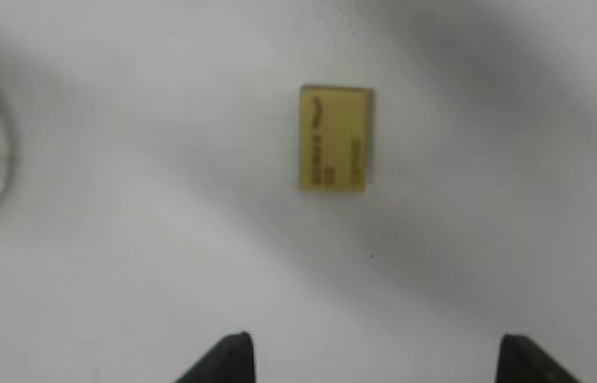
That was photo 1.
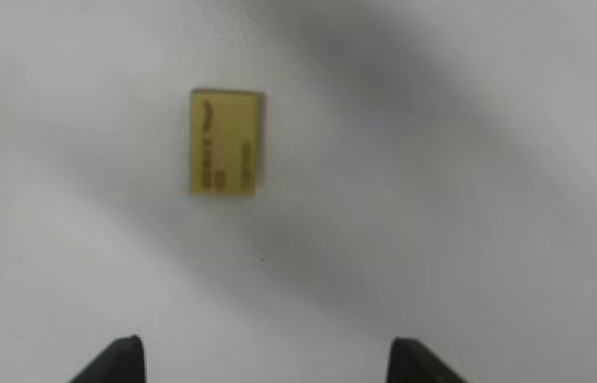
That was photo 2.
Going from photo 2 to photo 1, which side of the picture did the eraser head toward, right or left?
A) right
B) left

A)

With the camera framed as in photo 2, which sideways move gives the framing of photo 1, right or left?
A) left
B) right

A)

